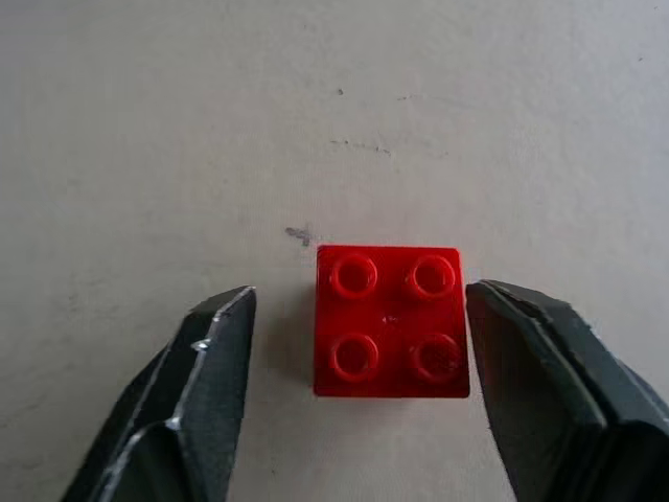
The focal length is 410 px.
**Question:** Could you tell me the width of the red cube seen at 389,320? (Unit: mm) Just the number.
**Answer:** 35

